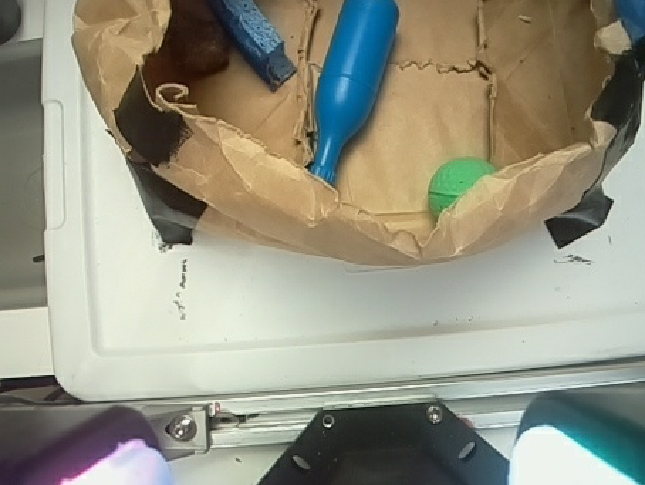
Question: State how much farther from the camera the spot at pixel (17, 219) is than the spot at pixel (198, 242). Give it in inches. Round it. Number only.
Answer: 3

Question: Which is at less depth: the spot at pixel (431, 12) or the spot at pixel (641, 10)?
Answer: spot at pixel (641, 10)

Question: Which is nearer to us in this shot, the spot at pixel (500, 224) or the spot at pixel (111, 344)?
Answer: spot at pixel (500, 224)

Question: Give the depth of the spot at pixel (294, 152) relative to the camera. Give it in inches. Round it. Number only.
Answer: 11

Question: Please determine how far apart the spot at pixel (500, 224) and the spot at pixel (641, 10) are. Give it in inches. Round it. Number only.
Answer: 4

